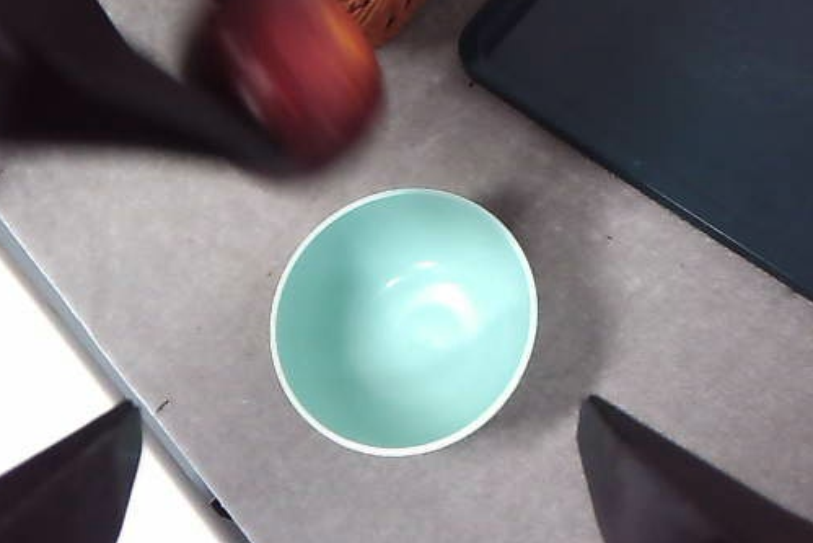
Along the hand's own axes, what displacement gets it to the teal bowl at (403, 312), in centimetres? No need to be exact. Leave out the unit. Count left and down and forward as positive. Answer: (-2, 10, 23)
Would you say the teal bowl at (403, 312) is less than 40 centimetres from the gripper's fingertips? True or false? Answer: True
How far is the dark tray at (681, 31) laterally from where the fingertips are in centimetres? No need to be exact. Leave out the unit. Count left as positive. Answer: -17
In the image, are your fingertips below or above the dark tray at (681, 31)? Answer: Below
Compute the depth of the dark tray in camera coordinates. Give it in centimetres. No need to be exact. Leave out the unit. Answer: 38
